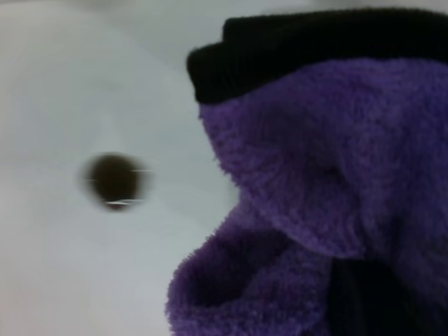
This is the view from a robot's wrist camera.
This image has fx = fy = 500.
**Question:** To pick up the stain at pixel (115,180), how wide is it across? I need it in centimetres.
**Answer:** 2.7 cm

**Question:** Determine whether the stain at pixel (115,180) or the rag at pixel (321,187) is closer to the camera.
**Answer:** the rag

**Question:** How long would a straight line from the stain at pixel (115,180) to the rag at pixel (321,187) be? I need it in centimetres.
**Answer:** 12.6 cm

